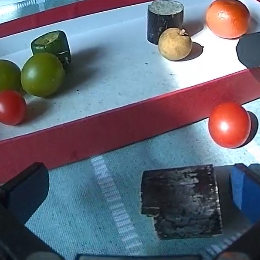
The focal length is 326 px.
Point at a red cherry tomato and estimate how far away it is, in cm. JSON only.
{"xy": [230, 125], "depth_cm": 18.3}
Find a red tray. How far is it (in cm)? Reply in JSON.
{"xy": [79, 145], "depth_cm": 18.2}
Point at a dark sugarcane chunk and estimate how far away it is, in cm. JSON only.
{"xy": [182, 201], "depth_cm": 13.5}
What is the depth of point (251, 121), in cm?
20.8
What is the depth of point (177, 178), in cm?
14.5
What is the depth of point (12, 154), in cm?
16.7
